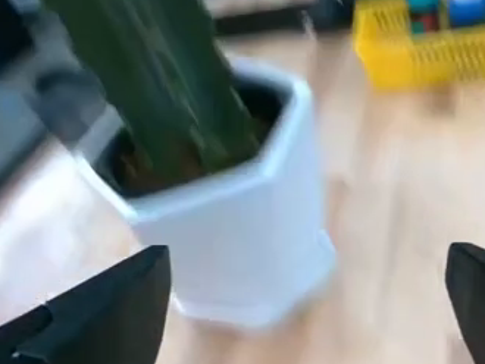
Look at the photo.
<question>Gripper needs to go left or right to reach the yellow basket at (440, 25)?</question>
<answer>From what I can see, right.</answer>
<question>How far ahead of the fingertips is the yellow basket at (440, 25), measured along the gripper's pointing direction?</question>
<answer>Close to 41.3 cm.</answer>
